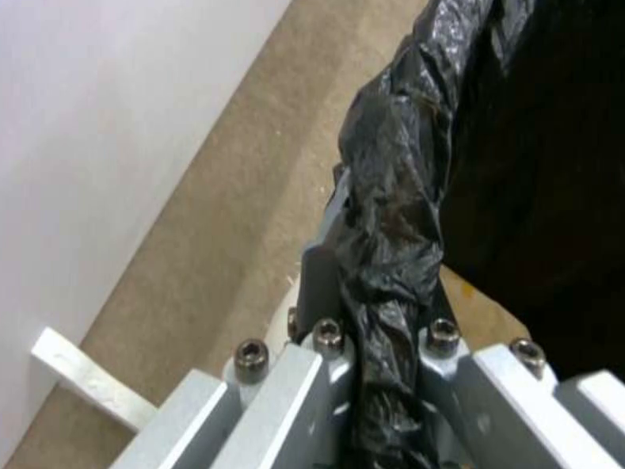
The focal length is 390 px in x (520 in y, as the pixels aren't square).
### How much farther into the scene does the surface at (x=277, y=95) lie than the surface at (x=62, y=326) in inches? Just the number.
11.1

### Looking at this photo, is the surface at (x=22, y=306) or the surface at (x=155, y=70) farther from where the picture was taken?
surface at (x=155, y=70)

### What is the distance between the surface at (x=155, y=70) and the surface at (x=37, y=81), measured point to point in inches? Just the number.
6.0

### Which object has the greater depth, the surface at (x=37, y=81) or the surface at (x=116, y=108)?
surface at (x=116, y=108)

### What's the camera depth reading for the surface at (x=174, y=222) in inches? Just the number.
22.7

